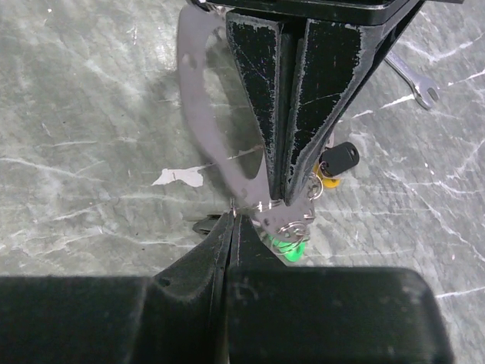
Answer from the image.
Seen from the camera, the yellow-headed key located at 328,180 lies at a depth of 27.2 cm.
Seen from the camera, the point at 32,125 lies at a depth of 19.3 cm.
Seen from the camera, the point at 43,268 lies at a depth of 18.3 cm.
